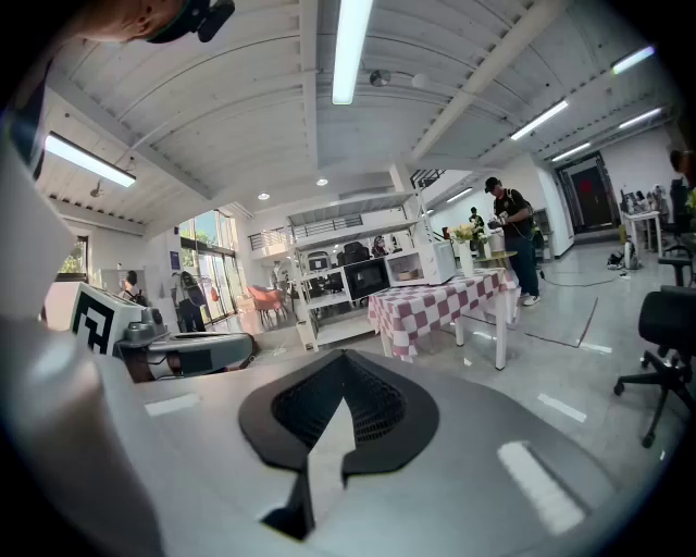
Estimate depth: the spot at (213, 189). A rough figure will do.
Roughly 215 centimetres
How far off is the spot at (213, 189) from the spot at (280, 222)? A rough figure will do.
Roughly 402 centimetres
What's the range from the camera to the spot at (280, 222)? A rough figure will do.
Roughly 610 centimetres
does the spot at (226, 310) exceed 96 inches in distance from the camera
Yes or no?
Yes
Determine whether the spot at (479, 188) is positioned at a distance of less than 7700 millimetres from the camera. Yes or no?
Yes
